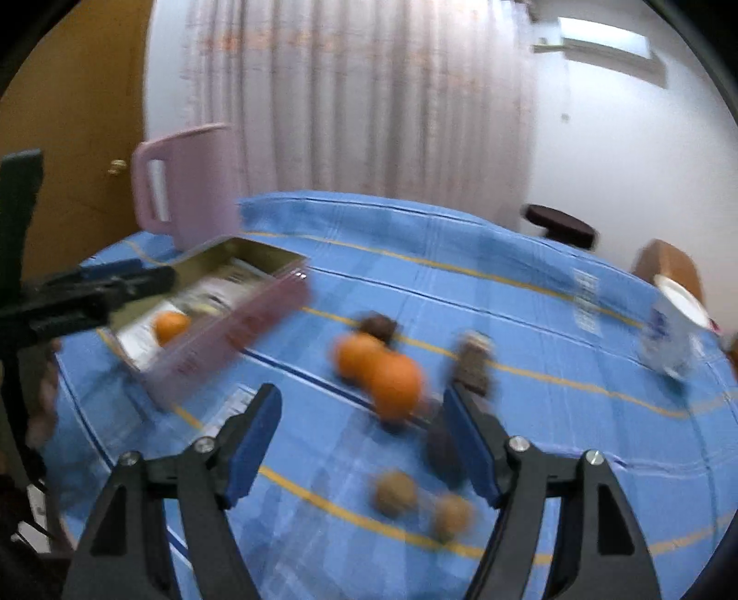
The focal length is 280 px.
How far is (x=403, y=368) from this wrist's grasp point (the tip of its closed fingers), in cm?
4.9

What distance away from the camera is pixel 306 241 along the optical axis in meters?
0.426

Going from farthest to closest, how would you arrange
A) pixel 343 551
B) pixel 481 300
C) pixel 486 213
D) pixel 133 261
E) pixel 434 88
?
pixel 486 213 > pixel 434 88 > pixel 481 300 > pixel 133 261 > pixel 343 551

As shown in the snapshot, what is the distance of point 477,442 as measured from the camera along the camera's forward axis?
7.7cm

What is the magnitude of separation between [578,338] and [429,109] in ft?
4.734

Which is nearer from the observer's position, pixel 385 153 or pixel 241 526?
pixel 241 526

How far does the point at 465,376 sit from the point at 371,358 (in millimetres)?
69

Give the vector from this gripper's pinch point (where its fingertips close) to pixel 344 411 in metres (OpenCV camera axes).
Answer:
(-0.012, 0.030, 0.062)

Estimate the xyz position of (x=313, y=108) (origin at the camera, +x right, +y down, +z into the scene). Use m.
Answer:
(-0.195, -0.864, 0.930)

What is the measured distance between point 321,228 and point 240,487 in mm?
421

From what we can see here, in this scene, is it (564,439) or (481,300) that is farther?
(481,300)

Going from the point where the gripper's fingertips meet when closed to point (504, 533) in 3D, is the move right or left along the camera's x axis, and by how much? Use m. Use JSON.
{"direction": "right", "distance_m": 0.030}

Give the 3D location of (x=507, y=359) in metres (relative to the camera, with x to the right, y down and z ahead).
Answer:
(0.136, 0.040, 0.234)

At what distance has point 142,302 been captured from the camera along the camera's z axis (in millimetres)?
257

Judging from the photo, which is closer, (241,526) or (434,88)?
(241,526)

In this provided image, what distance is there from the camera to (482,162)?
1.645 meters

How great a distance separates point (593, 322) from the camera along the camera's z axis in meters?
0.280

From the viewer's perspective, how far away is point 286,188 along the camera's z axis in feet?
3.494

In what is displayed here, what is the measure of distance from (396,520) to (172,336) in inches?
9.00

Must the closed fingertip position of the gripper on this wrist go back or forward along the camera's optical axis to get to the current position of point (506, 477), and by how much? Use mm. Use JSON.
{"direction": "back", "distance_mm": 67}

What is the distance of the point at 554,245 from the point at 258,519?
45.7 cm

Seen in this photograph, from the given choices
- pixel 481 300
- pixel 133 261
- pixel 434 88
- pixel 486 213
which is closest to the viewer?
pixel 133 261

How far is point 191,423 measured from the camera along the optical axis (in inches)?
6.68

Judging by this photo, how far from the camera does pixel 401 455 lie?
0.165 metres

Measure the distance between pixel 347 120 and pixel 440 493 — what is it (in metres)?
1.355

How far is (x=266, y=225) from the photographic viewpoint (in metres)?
0.478

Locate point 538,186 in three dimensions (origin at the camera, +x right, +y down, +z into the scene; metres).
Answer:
(1.563, -1.138, 1.928)
